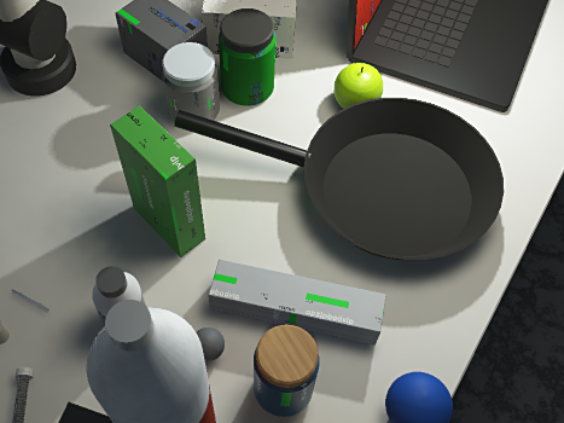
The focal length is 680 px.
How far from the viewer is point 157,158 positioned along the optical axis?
2.234ft

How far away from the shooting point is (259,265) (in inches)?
31.79

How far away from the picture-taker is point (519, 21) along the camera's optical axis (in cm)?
102.4

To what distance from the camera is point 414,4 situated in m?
1.036

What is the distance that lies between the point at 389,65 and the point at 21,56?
50.6 centimetres

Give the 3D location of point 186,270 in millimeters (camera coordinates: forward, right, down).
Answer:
(800, -114, 70)

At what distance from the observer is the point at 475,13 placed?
1029 millimetres

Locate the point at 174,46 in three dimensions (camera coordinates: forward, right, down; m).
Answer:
(0.862, -0.137, -0.210)

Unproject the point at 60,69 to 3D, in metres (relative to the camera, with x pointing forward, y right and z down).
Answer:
(0.920, -0.304, -0.195)

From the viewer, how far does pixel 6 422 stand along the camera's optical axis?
2.285 feet

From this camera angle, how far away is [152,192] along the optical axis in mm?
732

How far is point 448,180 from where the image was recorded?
34.54 inches

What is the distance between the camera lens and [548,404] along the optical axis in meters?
1.453
